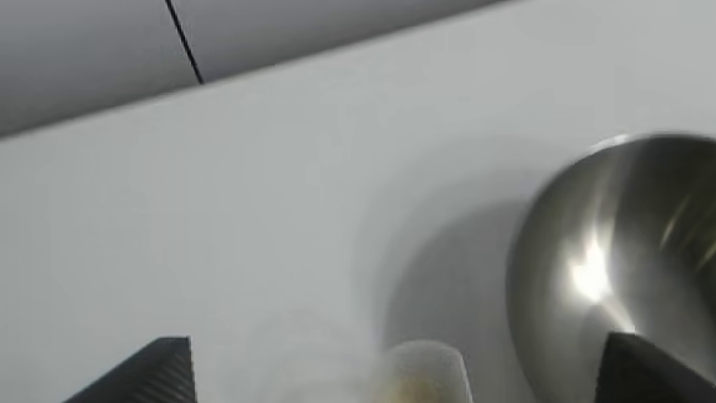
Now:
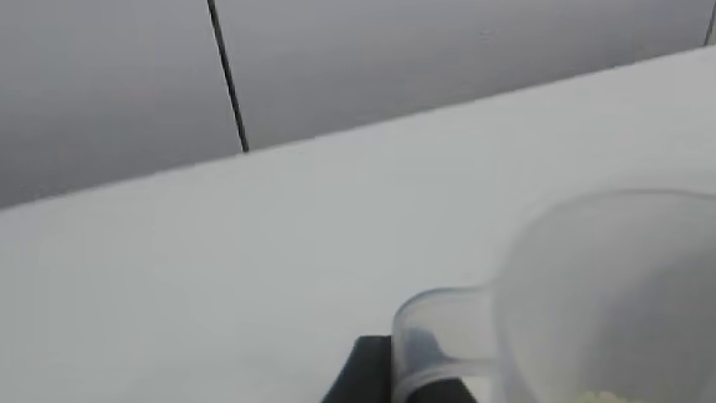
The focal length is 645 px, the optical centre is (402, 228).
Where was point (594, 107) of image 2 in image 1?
[441, 84]
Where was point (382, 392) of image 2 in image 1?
on the gripper
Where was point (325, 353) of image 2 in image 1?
[238, 295]
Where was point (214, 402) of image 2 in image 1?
[174, 325]
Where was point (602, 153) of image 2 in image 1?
[435, 135]
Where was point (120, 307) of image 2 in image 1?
[107, 257]
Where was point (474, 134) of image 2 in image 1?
[349, 109]
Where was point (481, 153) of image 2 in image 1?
[351, 130]
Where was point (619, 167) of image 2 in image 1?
[443, 150]
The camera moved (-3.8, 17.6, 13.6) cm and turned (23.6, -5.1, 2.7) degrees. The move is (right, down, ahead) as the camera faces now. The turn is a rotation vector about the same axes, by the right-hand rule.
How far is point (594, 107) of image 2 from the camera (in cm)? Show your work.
In image 1: (441, 84)
Lens distortion: small
Without the rotation = (441, 84) rotated by (-23.6, 5.1, -2.7) degrees = (499, 350)
Shift in y = 350 − 107 = 243 px
Pixels from centre = 350 − 228 = 122 px
Depth = (focal length × move down − pixels from centre × move ahead) ÷ shift = (645 × 17.6 − 122 × 13.6) ÷ 243 = (11352 − 1659.2) ÷ 243 = 9692.8 ÷ 243 = 39.9 cm
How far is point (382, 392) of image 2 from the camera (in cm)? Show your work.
In image 1: it moves with the camera, so can't triangulate
Estimated depth ≈ 9.7 cm
